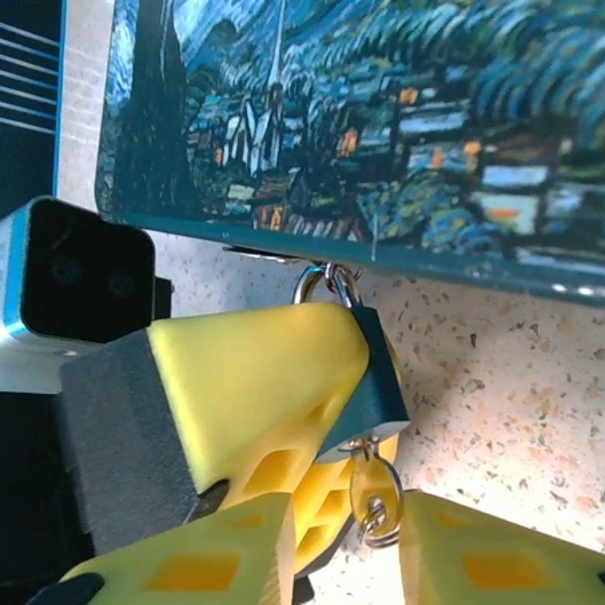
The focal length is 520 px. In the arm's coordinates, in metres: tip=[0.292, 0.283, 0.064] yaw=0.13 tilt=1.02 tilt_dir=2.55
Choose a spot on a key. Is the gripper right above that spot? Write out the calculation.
Key: at (373, 482)
Spot straight below the gripper: (516, 486)
Error right in the image ≈ -0.004 m
Error up in the image ≈ 0.005 m
Image right, in the arm's axes = (cos(yaw), sin(yaw)) = (cos(0.13), sin(0.13)) = (0.992, 0.130)
Image up, in the arm's axes = (-sin(yaw), cos(yaw)) = (-0.130, 0.992)
Move = error right × image right + error up × image up = -0.004 × (0.992, 0.130) + 0.005 × (-0.130, 0.992) = (-0.005, 0.004) m
Goal = tip + move = (0.292, 0.283) + (-0.005, 0.004) = (0.287, 0.287) m
Length of the move = √((-0.005)² + 0.004²) = 0.006 m
Lined up (within 0.02 m)? 0.006 < 0.02, so yes
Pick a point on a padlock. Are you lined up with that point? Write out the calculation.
Padlock: at (379, 381)
Spot straight below the gripper: (516, 486)
Error right in the image ≈ -0.003 m
Error up in the image ≈ 0.025 m
Image right, in the arm's axes = (cos(yaw), sin(yaw)) = (cos(0.13), sin(0.13)) = (0.992, 0.130)
Image up, in the arm's axes = (-sin(yaw), cos(yaw)) = (-0.130, 0.992)
Move = error right × image right + error up × image up = -0.003 × (0.992, 0.130) + 0.025 × (-0.130, 0.992) = (-0.006, 0.024) m
Goal = tip + move = (0.292, 0.283) + (-0.006, 0.024) = (0.286, 0.307) m
Length of the move = √((-0.006)² + 0.024²) = 0.025 m
Lined up (within 0.02 m)? 0.025 ≥ 0.02, so no
